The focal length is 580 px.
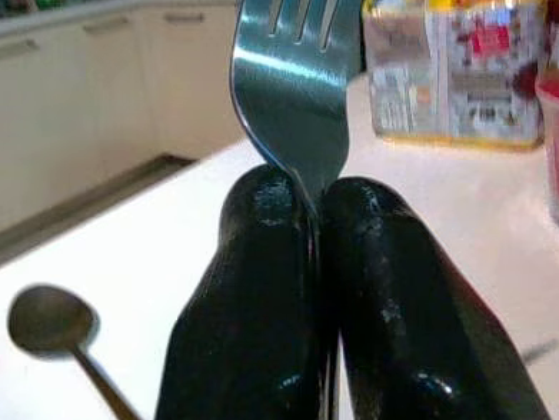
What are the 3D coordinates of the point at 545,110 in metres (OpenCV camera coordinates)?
(0.157, -0.059, 0.340)

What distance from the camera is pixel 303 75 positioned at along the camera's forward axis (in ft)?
0.38

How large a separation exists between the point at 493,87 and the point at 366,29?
0.377 feet

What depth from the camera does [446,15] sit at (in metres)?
0.44

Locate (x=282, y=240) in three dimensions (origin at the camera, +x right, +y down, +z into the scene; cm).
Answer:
(0.0, 0.4, 7.2)

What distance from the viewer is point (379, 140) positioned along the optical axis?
51.9 cm

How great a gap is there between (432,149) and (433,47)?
85 mm

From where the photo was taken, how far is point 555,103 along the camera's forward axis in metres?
0.32

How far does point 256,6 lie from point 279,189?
0.05 meters

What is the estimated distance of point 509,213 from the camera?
1.253 feet

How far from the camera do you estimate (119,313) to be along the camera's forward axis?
0.32 m

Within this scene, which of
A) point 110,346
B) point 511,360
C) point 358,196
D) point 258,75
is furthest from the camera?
point 110,346

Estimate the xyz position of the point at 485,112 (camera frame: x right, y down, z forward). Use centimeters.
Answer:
(16.5, -7.8, 46.1)

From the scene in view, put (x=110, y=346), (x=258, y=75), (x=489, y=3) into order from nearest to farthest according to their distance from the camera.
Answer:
(x=258, y=75) < (x=110, y=346) < (x=489, y=3)

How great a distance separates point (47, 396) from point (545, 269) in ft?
0.86

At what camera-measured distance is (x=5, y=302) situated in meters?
0.34

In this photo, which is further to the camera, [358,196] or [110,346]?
[110,346]

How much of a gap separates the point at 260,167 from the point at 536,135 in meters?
0.42

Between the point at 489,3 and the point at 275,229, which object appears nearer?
the point at 275,229

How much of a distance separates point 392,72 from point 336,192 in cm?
41.5

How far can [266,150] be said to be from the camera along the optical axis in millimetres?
103

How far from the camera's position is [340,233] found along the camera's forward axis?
0.266ft

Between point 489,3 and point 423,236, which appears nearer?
point 423,236
